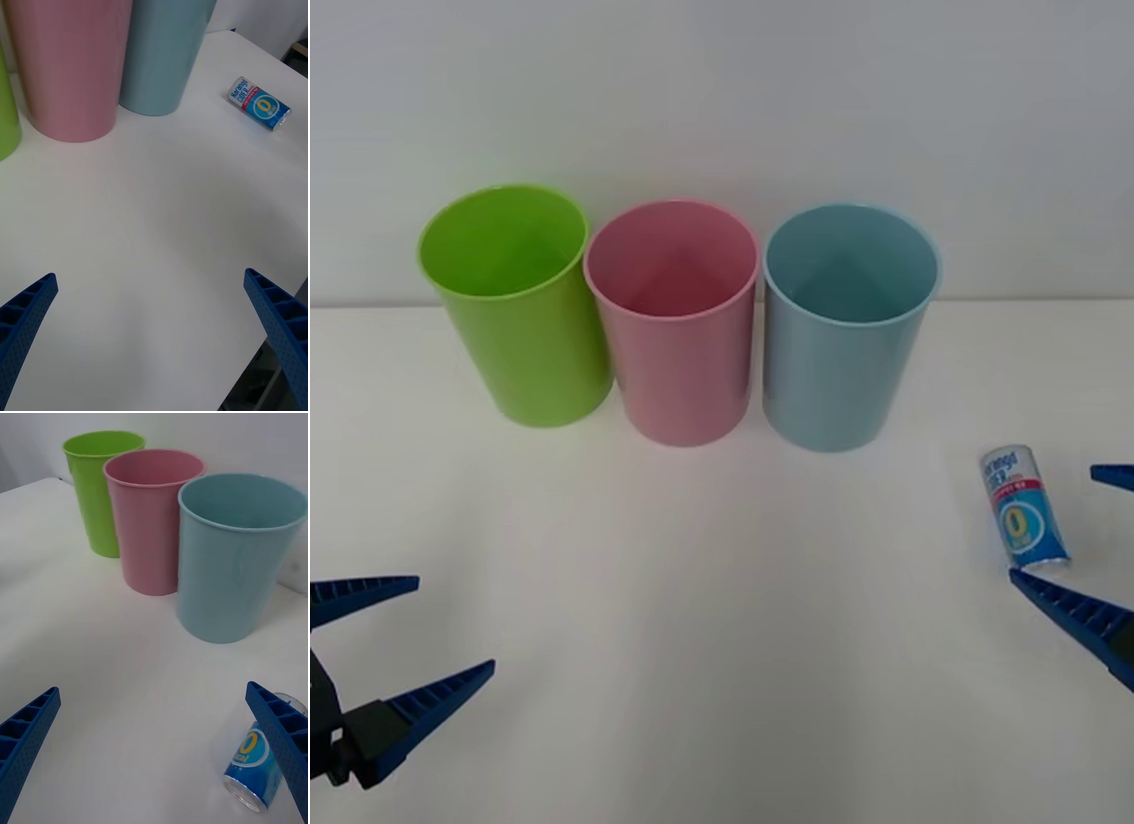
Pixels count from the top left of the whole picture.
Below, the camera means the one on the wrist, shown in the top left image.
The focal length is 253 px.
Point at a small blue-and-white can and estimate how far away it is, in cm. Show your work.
Position in the image: (260, 103)
Edges: (232, 87), (284, 121)
Span in the image = sqrt((284 - 232)^2 + (121 - 87)^2) = 62 px
Real span ≈ 13.0 cm
Distance from the camera = focal length * real span / span in the image = 253 * 13.0 / 62 = 53.0 cm
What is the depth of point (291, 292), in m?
0.353
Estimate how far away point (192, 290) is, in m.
0.319
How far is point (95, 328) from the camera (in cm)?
26.6
